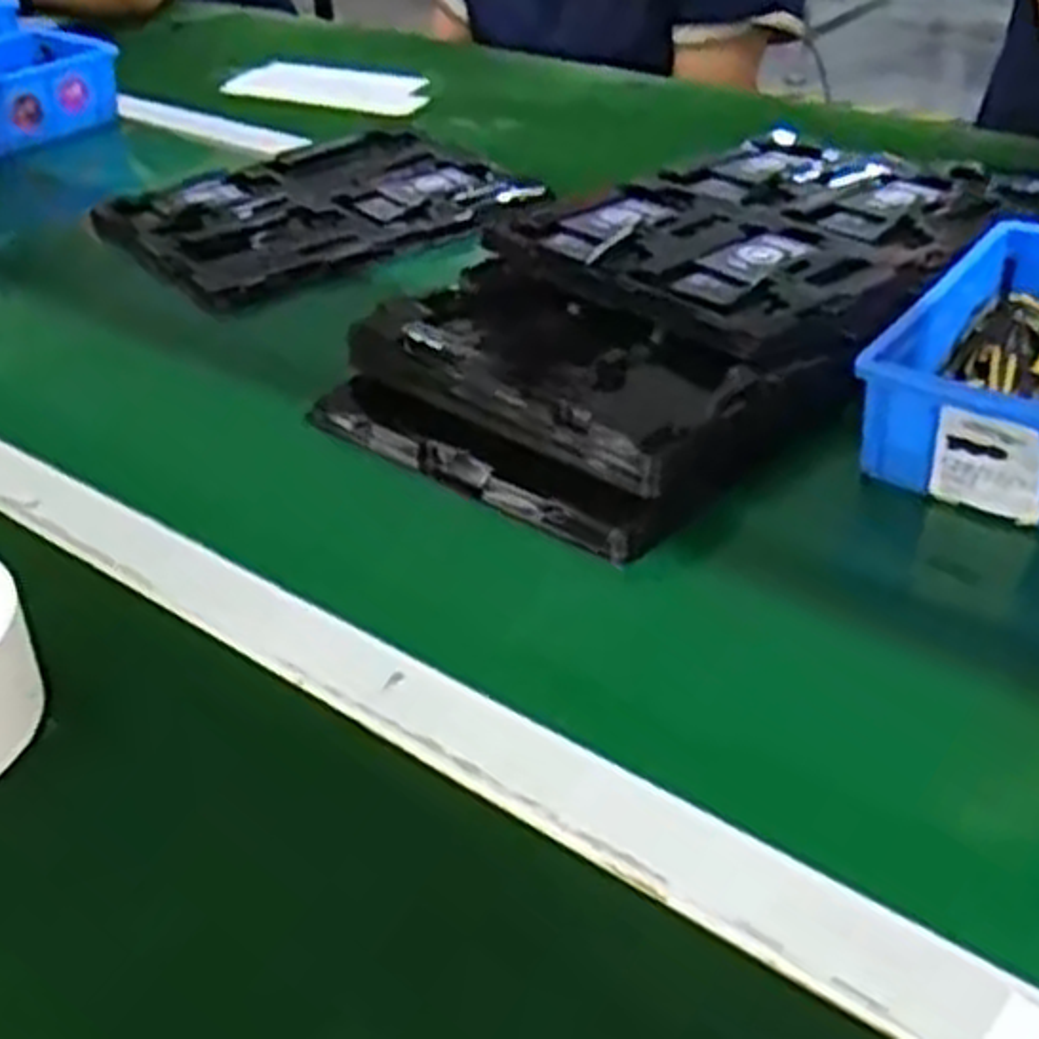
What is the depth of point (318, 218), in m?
0.955
